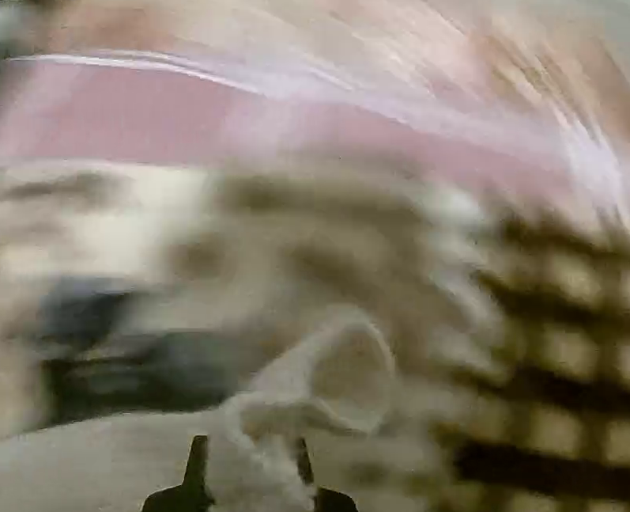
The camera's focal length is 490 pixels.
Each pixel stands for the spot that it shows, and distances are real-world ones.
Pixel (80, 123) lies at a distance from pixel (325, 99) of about 8.7 centimetres.
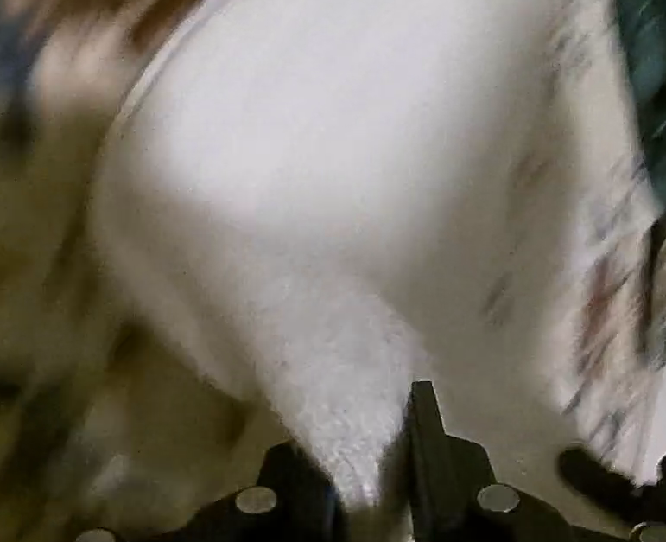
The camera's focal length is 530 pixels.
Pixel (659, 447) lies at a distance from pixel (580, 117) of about 72.6 centimetres.
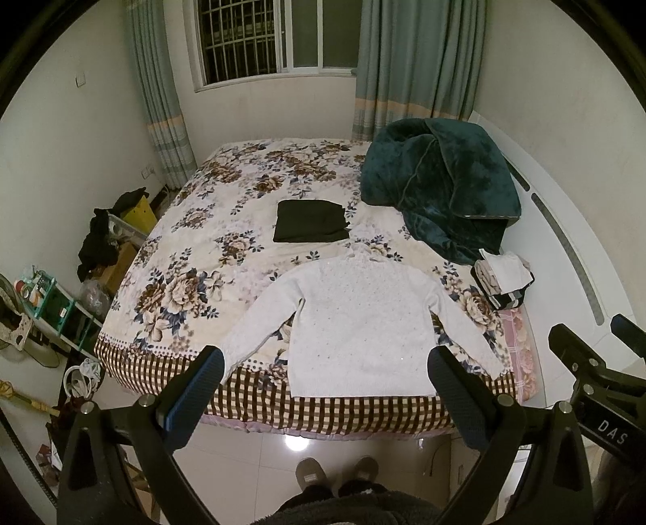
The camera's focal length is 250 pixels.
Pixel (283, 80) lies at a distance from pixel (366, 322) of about 188.3 centimetres.
